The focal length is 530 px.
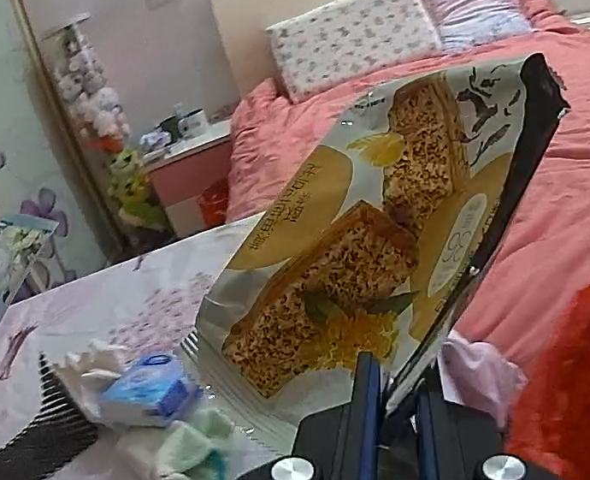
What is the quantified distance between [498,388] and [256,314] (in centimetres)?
47.8

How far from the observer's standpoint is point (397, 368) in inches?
4.65

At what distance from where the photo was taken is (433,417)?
92mm

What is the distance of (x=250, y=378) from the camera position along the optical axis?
0.476 ft

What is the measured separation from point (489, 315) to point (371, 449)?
63.6 cm

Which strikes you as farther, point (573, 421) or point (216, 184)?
point (216, 184)

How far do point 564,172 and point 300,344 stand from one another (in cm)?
97.2

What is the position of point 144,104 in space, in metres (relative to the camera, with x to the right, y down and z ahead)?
(-0.727, -0.623, 2.366)

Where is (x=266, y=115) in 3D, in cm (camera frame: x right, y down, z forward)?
(-11.6, -46.5, 194.8)

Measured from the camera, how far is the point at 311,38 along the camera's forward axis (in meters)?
2.036

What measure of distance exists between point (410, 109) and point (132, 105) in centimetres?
242.5

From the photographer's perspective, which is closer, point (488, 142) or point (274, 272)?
point (488, 142)

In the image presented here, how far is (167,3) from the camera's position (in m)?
2.169

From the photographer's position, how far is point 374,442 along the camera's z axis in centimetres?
8.7

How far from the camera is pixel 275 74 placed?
7.232ft

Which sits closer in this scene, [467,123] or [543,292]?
[467,123]

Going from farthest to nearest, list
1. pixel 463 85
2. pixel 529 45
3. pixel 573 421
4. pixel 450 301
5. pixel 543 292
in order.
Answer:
pixel 529 45 → pixel 543 292 → pixel 573 421 → pixel 463 85 → pixel 450 301

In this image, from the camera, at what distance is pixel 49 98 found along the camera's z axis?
2.261 meters

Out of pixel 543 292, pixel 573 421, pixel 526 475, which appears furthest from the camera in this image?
pixel 543 292

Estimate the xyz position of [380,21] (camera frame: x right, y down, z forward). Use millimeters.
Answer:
(321, -892, 2010)

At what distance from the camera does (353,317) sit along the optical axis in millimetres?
135

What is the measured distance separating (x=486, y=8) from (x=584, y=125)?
3.823 feet

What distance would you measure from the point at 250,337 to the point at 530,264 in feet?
2.218
